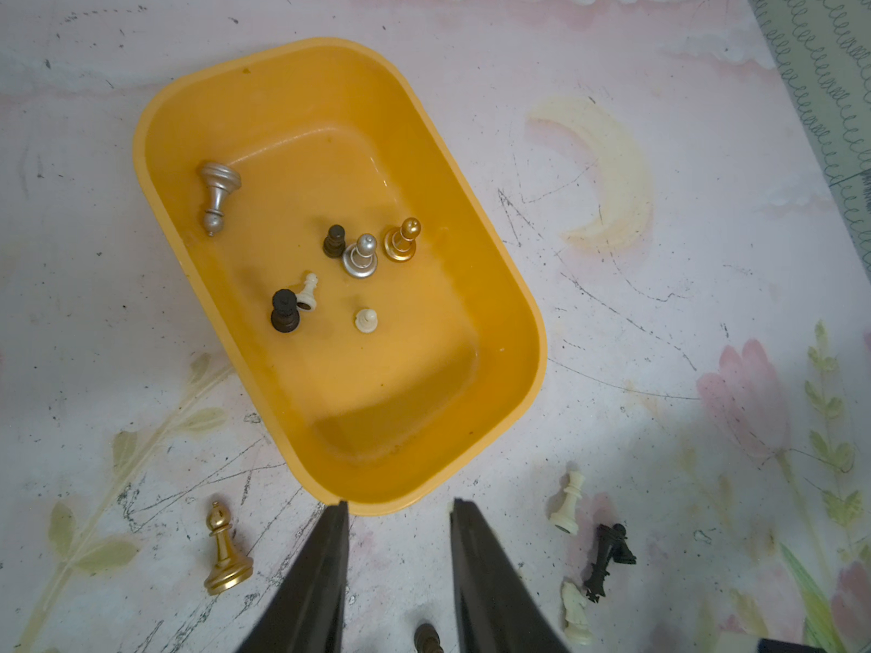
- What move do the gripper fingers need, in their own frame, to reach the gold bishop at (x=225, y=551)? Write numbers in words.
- Left: ninety-seven millimetres, down: one hundred thirteen millimetres, forward: sixty-five millimetres.
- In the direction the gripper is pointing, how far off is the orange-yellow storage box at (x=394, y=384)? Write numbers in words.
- One hundred forty-seven millimetres.
